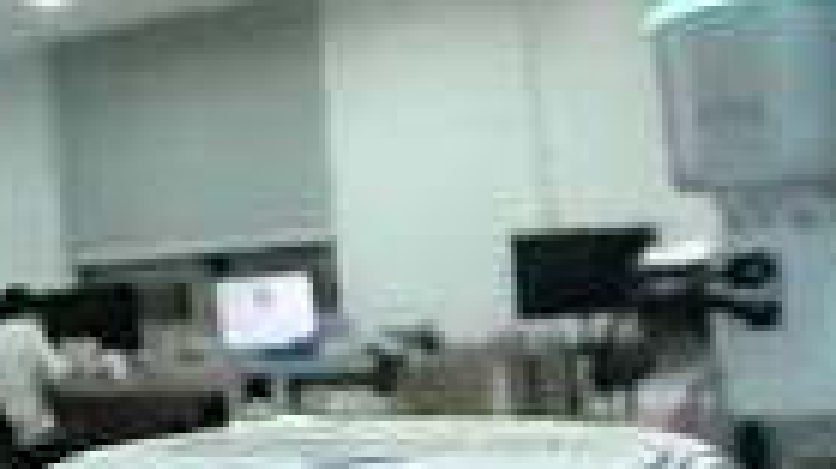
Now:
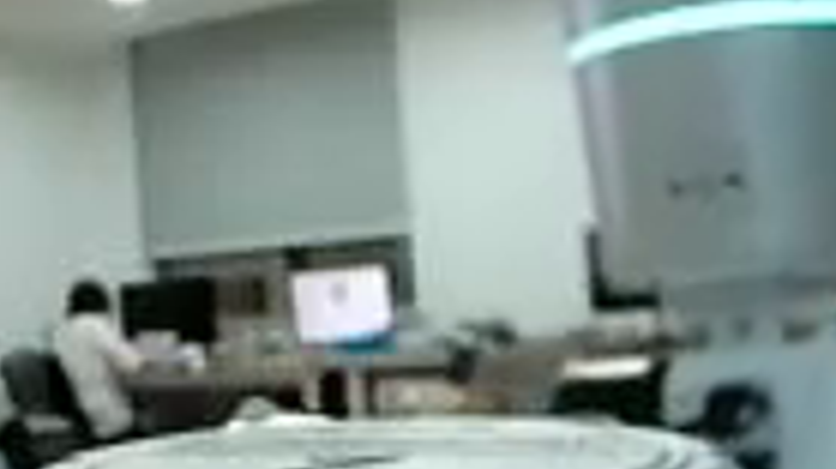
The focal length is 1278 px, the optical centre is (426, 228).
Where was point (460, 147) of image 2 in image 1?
[384, 152]
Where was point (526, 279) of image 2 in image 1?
[450, 285]
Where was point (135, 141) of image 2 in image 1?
[57, 146]
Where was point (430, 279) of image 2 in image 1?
[353, 286]
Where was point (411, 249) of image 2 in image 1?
[335, 255]
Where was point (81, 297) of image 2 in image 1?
[8, 303]
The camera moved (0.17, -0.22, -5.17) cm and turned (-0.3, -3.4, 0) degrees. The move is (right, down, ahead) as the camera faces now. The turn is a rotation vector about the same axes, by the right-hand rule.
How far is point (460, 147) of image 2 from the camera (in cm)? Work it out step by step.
Same point in image 1: (384, 152)
Lens distortion: small
With the camera's turn undone = (384, 152) rotated by (0.3, 3.4, 0) degrees = (460, 145)
Disparity in y = 145 − 147 = -2 px, too small to triangulate
Estimated depth ≈ 543.2 cm
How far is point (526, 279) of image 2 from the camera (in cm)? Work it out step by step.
Same point in image 1: (450, 285)
Lens distortion: small
With the camera's turn undone = (450, 285) rotated by (0.3, 3.4, 0) degrees = (526, 278)
Disparity in y = 278 − 279 = -1 px, too small to triangulate
Estimated depth ≈ 535.0 cm
